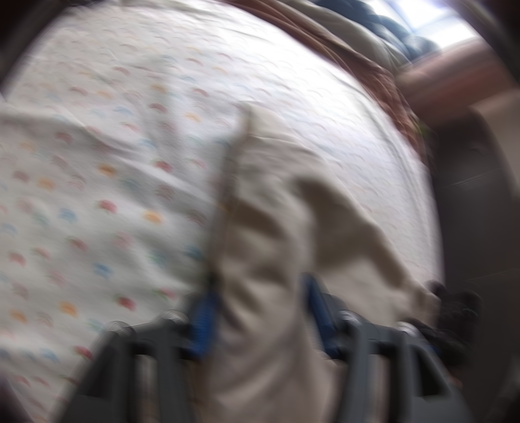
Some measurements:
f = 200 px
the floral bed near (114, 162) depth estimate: 4 inches
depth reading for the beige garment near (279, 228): 4 inches
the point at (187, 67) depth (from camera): 5 inches
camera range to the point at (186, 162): 5 inches
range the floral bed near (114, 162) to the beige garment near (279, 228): 4 inches
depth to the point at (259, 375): 3 inches
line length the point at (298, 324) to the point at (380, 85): 28 inches
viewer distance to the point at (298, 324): 4 inches
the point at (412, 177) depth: 16 inches
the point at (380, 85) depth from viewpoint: 17 inches
